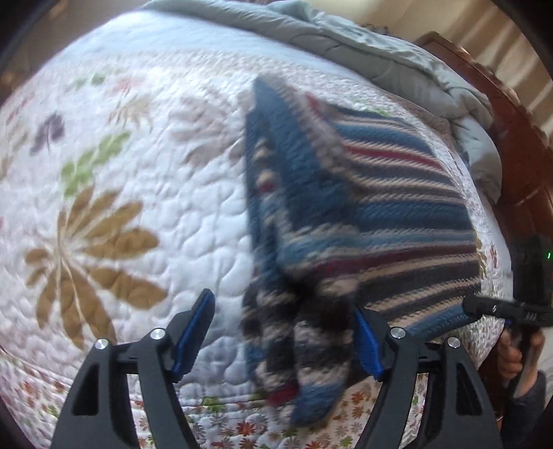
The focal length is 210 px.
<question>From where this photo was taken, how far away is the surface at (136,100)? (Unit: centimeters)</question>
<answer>20 cm from the camera.</answer>
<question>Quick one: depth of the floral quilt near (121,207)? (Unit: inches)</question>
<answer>Around 5 in.</answer>
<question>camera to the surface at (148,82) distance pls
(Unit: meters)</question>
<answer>Maybe 0.22 m.</answer>
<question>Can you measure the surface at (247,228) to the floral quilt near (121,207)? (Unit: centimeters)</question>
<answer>11 cm</answer>
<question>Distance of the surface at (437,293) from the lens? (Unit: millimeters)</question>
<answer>Depth: 133 mm.</answer>
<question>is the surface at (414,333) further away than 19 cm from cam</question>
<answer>no</answer>
